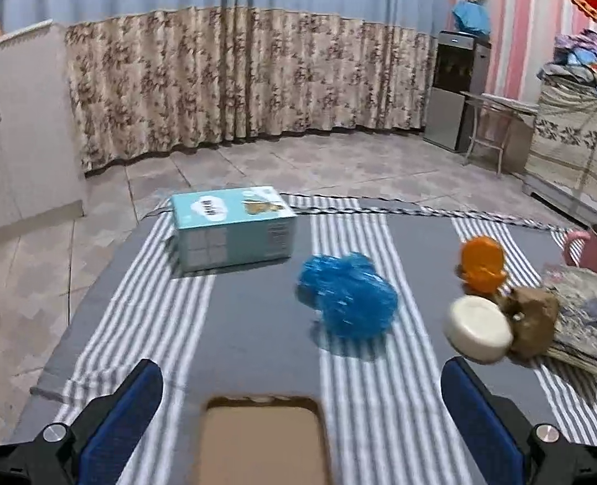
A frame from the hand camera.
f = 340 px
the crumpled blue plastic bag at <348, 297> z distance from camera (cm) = 23
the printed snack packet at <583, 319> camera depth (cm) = 21
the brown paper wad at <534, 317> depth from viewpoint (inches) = 8
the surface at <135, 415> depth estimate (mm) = 80
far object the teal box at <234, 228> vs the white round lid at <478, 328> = teal box
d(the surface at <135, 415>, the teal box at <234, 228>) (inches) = 9
